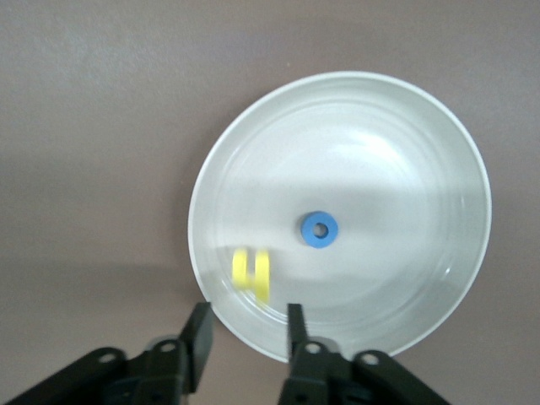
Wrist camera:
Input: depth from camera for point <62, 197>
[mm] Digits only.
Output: 217
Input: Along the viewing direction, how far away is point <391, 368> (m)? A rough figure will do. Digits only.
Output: 0.10
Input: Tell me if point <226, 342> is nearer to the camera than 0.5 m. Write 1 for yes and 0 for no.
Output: 1
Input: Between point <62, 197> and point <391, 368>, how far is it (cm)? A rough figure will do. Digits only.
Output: 22
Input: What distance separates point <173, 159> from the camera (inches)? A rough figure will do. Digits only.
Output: 9
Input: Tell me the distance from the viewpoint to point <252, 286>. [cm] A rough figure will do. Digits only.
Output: 23
